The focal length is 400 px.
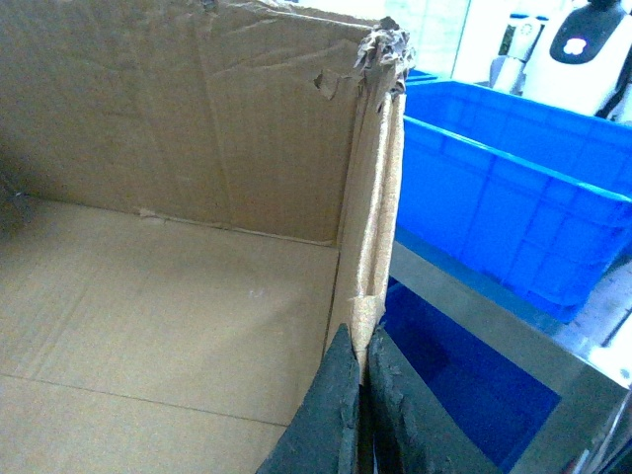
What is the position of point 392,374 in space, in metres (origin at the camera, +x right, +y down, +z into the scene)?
(0.014, 0.025, 0.079)

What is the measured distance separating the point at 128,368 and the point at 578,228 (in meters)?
0.42

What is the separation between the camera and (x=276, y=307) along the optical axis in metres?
0.30

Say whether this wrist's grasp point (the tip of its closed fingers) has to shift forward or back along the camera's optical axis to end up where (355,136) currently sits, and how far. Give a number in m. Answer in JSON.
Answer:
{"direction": "forward", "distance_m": 0.131}

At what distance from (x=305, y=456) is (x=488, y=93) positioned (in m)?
0.84

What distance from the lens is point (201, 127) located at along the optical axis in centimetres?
25.7

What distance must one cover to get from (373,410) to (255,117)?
0.20 meters

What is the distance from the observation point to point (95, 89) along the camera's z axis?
0.799ft

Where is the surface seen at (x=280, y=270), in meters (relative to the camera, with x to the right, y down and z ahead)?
(-0.034, 0.020, 0.323)

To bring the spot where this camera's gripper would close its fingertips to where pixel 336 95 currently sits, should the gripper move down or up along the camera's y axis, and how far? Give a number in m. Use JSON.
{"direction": "up", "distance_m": 0.106}

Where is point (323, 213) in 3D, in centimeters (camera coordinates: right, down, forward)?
(0.0, -2.4, 30.5)

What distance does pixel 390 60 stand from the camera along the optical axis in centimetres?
17.3

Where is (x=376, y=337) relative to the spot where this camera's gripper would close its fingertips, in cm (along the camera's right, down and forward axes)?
(0.3, -0.2, -1.2)

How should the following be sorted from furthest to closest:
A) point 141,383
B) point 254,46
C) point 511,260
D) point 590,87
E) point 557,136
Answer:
point 590,87 → point 557,136 → point 511,260 → point 141,383 → point 254,46

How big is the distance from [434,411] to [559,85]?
4.894 ft

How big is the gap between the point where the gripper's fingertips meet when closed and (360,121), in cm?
14.7

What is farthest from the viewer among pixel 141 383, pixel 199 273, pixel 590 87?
pixel 590 87

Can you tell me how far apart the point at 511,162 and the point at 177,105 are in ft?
1.12

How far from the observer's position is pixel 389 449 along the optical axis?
0.07 m

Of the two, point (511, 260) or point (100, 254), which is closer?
point (100, 254)

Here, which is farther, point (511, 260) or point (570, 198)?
point (511, 260)

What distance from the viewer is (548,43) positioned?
125.5 centimetres

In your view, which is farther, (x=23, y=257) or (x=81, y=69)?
(x=23, y=257)

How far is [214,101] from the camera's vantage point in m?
0.24

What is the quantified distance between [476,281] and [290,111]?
359mm

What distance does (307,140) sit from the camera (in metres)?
0.25

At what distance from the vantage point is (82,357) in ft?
0.89
